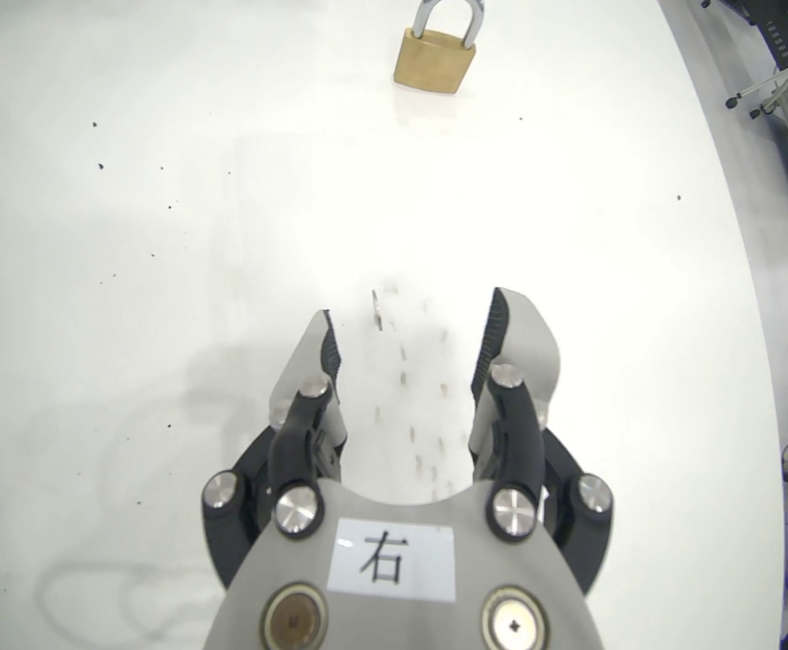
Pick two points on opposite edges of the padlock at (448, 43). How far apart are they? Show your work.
True size: about 4.4 cm
Endpoints: (404, 34), (475, 50)
Size in pixels = sqrt((475 - 404)^2 + (50 - 34)^2) = 73 px
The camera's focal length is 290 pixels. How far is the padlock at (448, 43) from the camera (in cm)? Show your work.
Distance = focal length * true size / size in pixels = 290 * 4.4 / 73 = 17.5 cm
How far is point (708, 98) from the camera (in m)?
0.268
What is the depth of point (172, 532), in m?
0.131
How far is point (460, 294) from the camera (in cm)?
17.8
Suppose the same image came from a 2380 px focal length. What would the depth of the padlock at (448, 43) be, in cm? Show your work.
Distance = focal length * true size / size in pixels = 2380 * 4.4 / 73 = 143.5 cm
